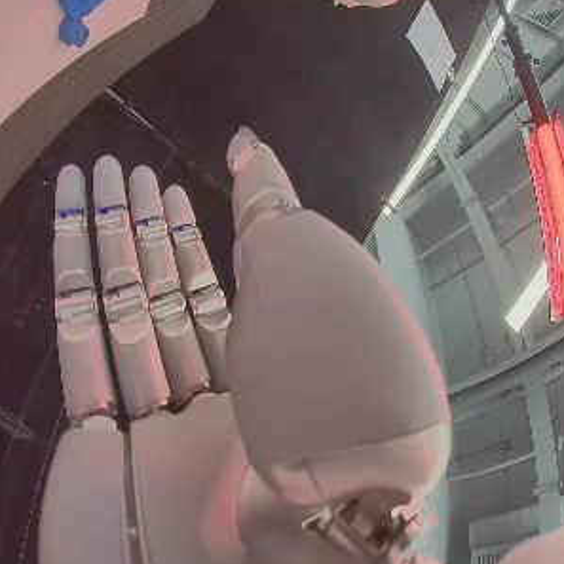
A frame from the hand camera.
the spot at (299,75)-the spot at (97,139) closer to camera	the spot at (97,139)
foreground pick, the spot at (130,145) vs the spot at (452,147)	the spot at (130,145)
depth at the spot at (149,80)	70.3 cm
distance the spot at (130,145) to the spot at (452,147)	298.2 cm
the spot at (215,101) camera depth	80.6 cm
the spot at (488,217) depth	211.4 cm
